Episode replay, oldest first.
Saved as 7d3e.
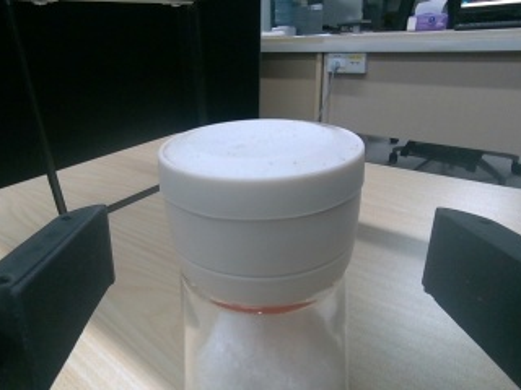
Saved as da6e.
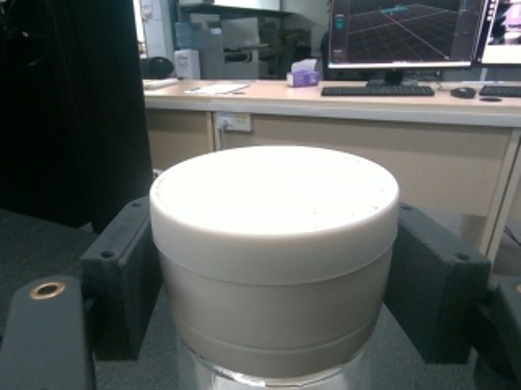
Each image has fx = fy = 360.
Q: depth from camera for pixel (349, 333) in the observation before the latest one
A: About 19.7 cm from the camera.
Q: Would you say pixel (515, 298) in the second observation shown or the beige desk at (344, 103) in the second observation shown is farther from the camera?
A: That's the beige desk at (344, 103) in the second observation shown.
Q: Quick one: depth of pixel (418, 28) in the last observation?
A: I'd estimate 153.5 cm.
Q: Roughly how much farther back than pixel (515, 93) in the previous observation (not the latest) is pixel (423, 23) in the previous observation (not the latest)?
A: 41.0 cm behind.
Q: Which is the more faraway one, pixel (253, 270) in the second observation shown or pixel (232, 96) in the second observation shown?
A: Pixel (232, 96) in the second observation shown is further away.
